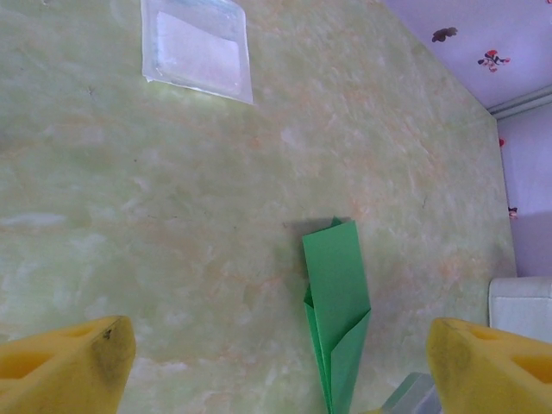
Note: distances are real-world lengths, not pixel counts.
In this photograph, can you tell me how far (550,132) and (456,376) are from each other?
2.890ft

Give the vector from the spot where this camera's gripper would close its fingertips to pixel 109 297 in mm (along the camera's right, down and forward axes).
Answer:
(-103, 26, 111)

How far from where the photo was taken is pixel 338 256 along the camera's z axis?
1.094ft

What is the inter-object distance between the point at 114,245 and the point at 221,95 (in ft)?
0.49

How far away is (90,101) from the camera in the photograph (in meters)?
0.22

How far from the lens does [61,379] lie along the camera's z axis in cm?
6.5

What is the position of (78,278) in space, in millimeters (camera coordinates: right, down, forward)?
(-116, 42, 198)

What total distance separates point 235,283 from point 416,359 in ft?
0.88

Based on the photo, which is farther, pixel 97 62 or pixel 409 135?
pixel 409 135

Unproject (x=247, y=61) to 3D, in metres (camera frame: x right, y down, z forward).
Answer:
(-0.027, -0.134, 0.312)

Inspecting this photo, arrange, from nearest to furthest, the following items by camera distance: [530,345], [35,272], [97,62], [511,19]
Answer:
[530,345] < [35,272] < [97,62] < [511,19]

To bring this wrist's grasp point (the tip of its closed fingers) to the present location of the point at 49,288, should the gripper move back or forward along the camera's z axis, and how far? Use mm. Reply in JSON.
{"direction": "forward", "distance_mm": 93}

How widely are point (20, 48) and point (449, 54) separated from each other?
2.288 ft

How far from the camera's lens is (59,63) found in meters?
0.21

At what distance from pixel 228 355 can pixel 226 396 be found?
0.089ft

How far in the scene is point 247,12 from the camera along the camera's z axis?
1.084 feet

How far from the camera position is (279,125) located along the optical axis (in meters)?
0.33

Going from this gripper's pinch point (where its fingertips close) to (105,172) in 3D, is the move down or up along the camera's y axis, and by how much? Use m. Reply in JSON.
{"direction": "up", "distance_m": 0.052}

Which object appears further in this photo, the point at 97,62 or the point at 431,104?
the point at 431,104

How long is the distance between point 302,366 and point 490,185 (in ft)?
1.97

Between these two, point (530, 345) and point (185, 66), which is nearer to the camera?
point (530, 345)

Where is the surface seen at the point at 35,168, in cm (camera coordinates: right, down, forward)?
(-13.9, -2.2, 19.4)

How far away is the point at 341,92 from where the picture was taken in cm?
40.7

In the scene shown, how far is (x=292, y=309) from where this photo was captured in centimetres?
29.5

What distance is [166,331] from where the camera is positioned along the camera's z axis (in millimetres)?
224

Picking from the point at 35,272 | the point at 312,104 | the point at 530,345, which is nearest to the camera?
the point at 530,345

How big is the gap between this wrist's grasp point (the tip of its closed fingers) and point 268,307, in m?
0.19
